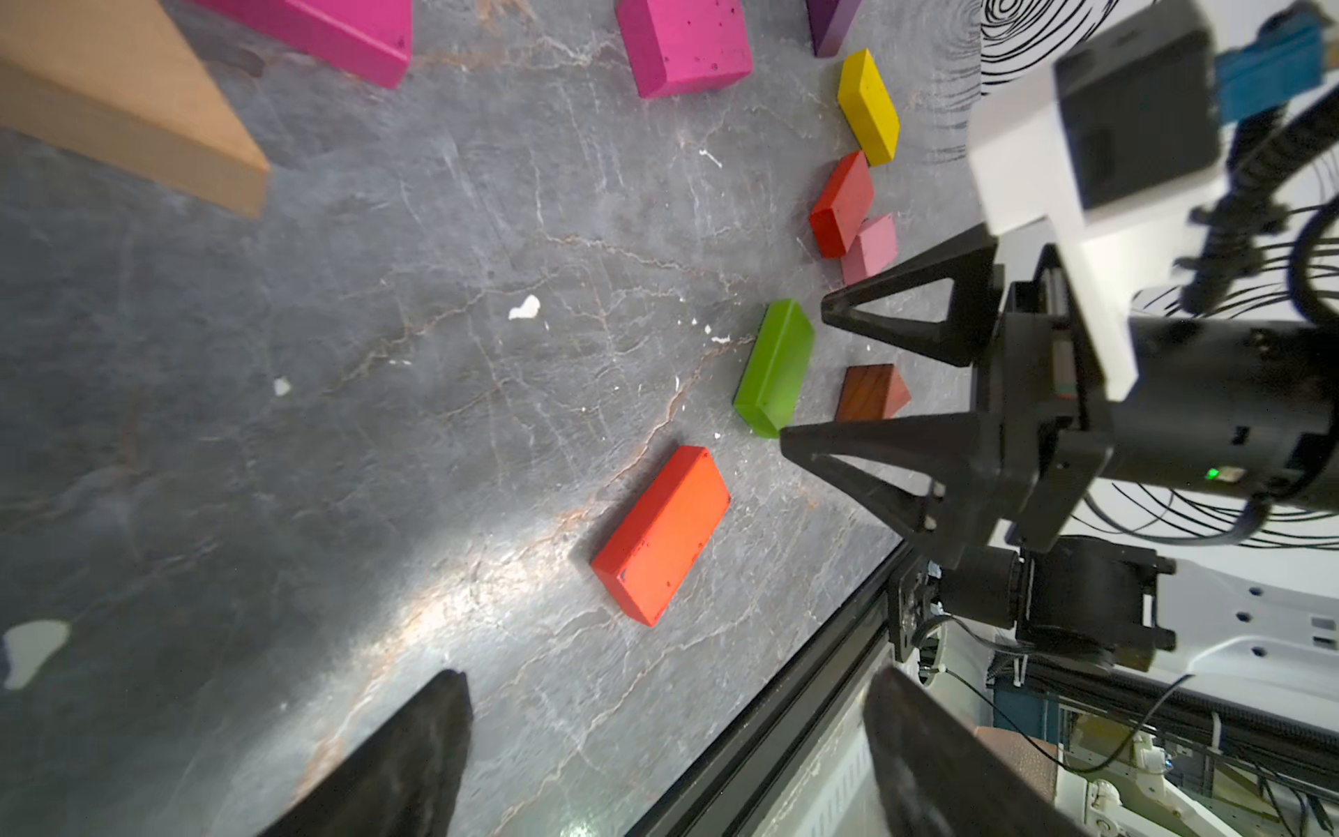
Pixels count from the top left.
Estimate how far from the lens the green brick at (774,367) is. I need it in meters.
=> Its depth is about 0.220 m.
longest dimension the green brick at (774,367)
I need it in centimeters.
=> I'd say 6.5 cm.
